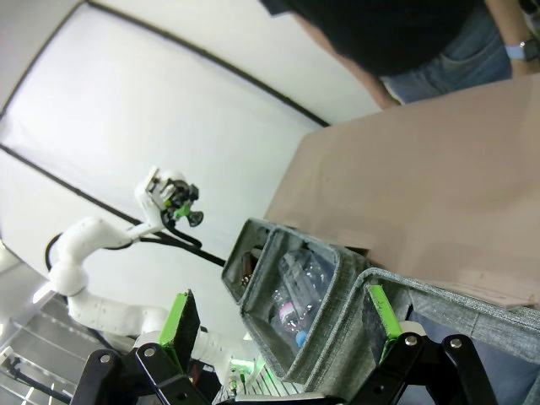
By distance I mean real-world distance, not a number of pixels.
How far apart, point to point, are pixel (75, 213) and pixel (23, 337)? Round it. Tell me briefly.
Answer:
The straight-line distance between pixel (75, 213) and pixel (23, 337) is 9 ft.
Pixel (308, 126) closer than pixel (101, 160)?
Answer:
No
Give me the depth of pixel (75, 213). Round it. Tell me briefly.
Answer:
The range from the camera to pixel (75, 213) is 5 ft.
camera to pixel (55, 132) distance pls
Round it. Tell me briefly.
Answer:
The distance between the lens and pixel (55, 132) is 4 ft.
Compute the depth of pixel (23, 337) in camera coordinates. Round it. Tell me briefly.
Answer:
Pixel (23, 337) sits 9 ft from the camera.
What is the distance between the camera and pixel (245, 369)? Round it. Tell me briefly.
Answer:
The distance from the camera to pixel (245, 369) is 3 ft.
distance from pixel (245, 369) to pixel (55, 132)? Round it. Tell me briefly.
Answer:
As the crow flies, pixel (245, 369) to pixel (55, 132) is 5 ft.
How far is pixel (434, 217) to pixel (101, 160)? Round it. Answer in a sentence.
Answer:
The direct distance between pixel (434, 217) and pixel (101, 160) works out to 5 ft.
